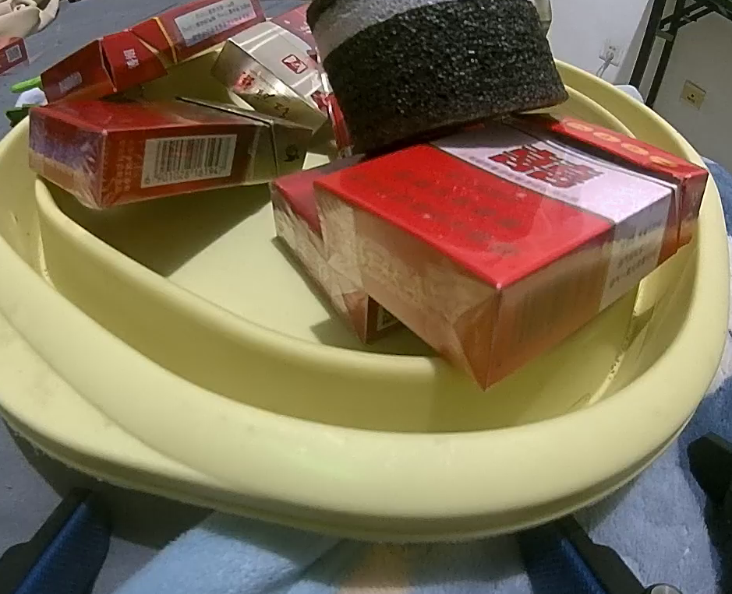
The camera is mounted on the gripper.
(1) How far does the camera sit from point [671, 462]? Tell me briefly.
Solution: The distance between the lens and point [671, 462] is 0.125 m.
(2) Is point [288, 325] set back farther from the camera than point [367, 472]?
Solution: Yes
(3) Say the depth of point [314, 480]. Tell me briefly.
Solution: Point [314, 480] sits 0.059 m from the camera.
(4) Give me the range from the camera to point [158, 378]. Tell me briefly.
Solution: Relative to the camera, point [158, 378] sits at a depth of 0.065 m.
